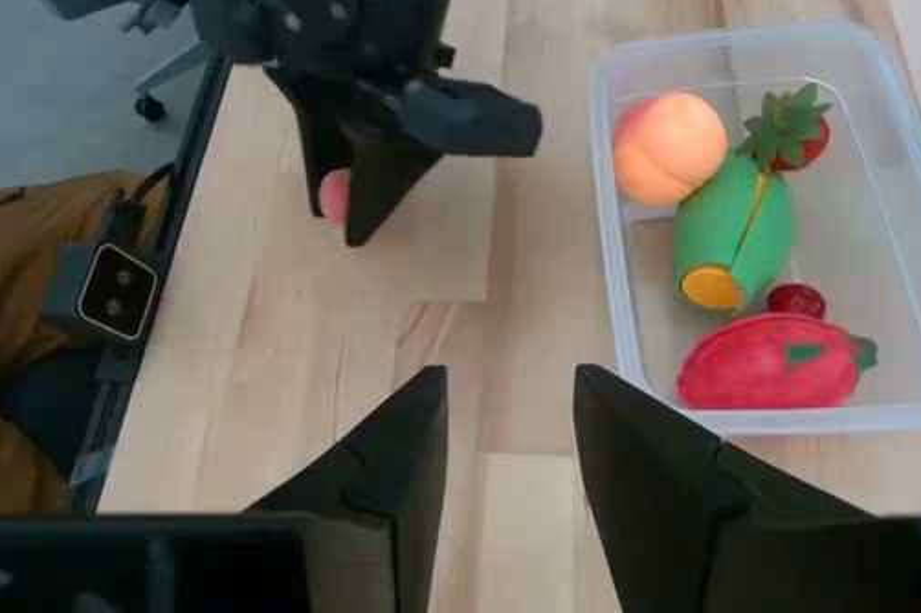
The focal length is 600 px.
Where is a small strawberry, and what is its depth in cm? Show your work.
Pixel: (787, 138)
Edge pixels: (784, 94), (784, 169)
Apparent size = 169 - 94 = 75 px
Real size ≈ 3.3 cm
Depth = focal length × real size / apparent size = 600 × 3.3 / 75 = 26.4 cm
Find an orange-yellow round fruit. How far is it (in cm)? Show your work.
Pixel: (670, 134)
Edge pixels: (637, 104), (694, 190)
Apparent size = √((694 - 637)² + (190 - 104)²) = 103 px
Real size ≈ 4.6 cm
Depth = focal length × real size / apparent size = 600 × 4.6 / 103 = 26.8 cm
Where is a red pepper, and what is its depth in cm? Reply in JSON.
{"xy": [780, 358], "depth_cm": 23.1}
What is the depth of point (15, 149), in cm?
153.5
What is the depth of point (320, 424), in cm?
30.0
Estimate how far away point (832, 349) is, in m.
0.231
